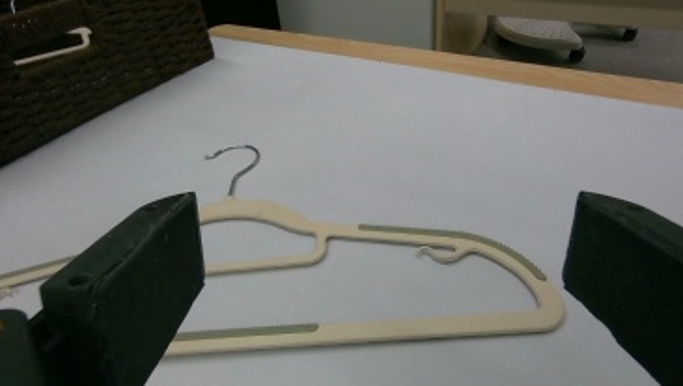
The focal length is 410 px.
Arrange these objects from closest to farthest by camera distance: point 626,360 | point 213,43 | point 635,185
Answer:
point 626,360
point 635,185
point 213,43

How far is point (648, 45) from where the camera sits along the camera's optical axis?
1.712m

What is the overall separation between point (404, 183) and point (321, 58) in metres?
0.276

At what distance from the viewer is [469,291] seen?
23.1cm

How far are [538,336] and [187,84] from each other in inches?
18.29

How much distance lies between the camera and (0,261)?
0.978 feet

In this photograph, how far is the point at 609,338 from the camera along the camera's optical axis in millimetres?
200

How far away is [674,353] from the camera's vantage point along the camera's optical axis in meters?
0.067

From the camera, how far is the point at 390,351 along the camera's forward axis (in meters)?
0.210

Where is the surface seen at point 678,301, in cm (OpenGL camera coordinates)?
(5.5, -1.8, -6.6)

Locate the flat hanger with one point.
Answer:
[361,276]

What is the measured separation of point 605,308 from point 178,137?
39.9cm

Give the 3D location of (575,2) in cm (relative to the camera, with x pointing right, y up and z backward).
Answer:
(72.4, 58.9, -122.0)

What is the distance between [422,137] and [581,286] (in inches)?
10.88

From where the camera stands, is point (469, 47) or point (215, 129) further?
point (469, 47)

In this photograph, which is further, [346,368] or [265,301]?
[265,301]

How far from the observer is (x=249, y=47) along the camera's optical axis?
1.907ft

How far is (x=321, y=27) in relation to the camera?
5.482ft
